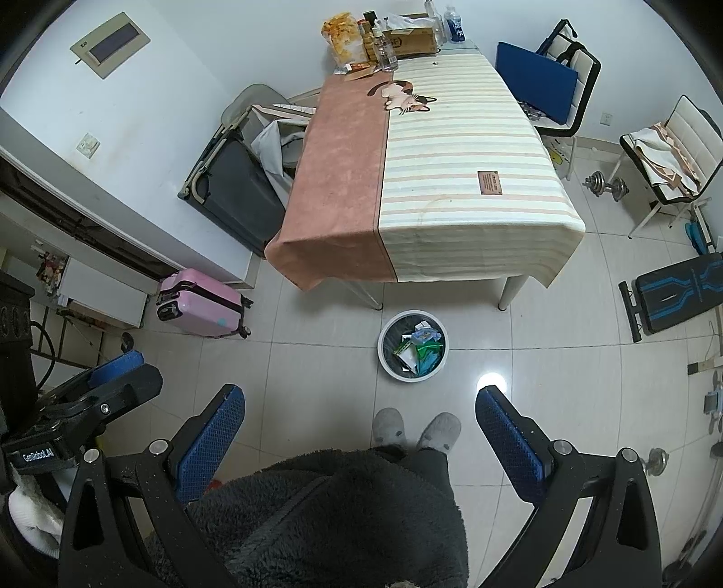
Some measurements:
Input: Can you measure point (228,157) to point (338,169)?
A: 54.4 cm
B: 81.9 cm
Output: B: 81.9 cm
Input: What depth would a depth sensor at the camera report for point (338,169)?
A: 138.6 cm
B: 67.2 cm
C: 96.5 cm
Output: B: 67.2 cm
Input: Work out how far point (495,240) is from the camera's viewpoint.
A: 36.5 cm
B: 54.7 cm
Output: B: 54.7 cm
